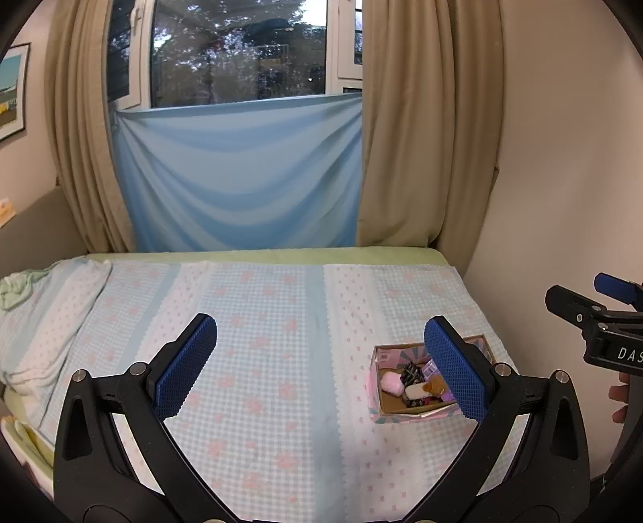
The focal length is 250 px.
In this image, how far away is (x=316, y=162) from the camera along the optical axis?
105.1 centimetres

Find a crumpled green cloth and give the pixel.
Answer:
[14,288]

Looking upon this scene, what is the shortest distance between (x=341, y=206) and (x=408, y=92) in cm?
62.1

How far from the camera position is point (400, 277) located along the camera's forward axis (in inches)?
34.79

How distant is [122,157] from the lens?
0.89 metres

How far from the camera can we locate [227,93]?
2.807 ft

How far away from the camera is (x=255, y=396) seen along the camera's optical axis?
512mm

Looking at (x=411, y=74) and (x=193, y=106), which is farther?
(x=193, y=106)

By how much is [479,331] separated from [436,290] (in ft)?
0.75

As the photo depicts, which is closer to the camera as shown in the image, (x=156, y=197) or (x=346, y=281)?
(x=346, y=281)

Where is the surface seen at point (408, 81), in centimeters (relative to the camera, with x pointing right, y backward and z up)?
(30.5, -68.9, 58.6)

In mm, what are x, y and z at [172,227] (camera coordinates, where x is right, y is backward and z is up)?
(-796, -1143, 108)

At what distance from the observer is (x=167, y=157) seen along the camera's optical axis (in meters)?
0.94

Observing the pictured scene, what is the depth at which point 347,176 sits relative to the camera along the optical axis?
1.10 metres

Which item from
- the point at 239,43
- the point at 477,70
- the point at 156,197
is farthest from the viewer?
the point at 156,197

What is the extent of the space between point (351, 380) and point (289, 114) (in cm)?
98.9

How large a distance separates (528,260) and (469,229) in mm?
339

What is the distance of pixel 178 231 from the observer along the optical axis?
116.2 cm
